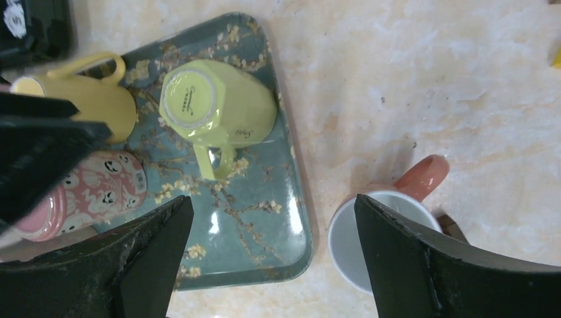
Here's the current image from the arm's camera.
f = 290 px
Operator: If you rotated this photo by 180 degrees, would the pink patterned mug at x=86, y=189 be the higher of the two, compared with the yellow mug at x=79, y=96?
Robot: yes
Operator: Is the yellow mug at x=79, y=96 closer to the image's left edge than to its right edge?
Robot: yes
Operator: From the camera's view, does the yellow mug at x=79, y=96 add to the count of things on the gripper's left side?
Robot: yes
